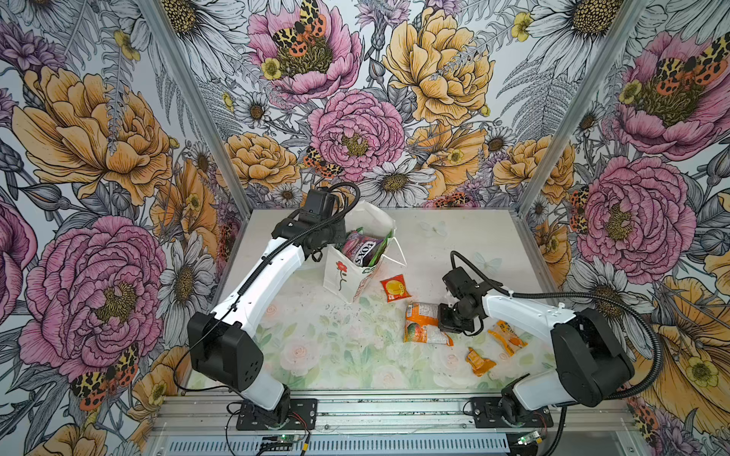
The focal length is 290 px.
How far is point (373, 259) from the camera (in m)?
0.82
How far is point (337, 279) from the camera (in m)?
0.87
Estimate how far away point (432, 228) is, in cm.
117.4
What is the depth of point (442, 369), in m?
0.83
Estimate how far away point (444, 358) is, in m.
0.85
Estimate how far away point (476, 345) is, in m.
0.88
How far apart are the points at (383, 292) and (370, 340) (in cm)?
17.0
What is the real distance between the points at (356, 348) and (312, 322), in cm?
16.7
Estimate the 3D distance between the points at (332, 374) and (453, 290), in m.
0.41
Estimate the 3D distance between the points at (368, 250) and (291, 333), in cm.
36.3
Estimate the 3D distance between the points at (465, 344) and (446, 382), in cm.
13.0
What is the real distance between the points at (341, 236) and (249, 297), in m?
0.31
